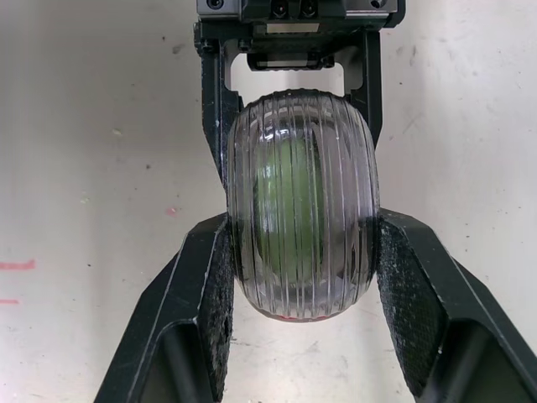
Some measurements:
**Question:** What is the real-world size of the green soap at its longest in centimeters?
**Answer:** 3.8 centimetres

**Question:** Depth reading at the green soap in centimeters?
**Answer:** 8.6 centimetres

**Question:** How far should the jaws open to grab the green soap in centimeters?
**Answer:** 1.9 centimetres

